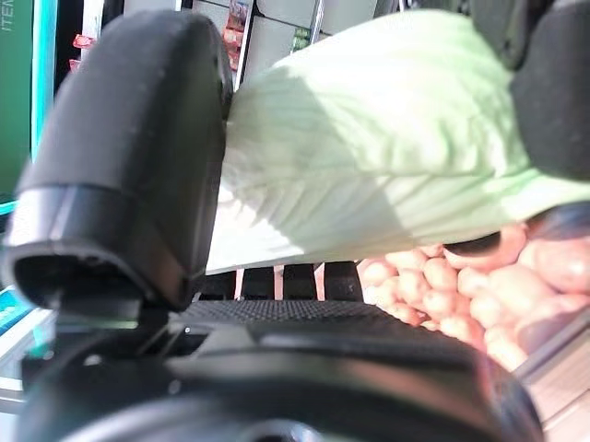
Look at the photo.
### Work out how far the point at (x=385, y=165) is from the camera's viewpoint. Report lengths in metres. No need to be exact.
0.08

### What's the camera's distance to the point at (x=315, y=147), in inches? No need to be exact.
3

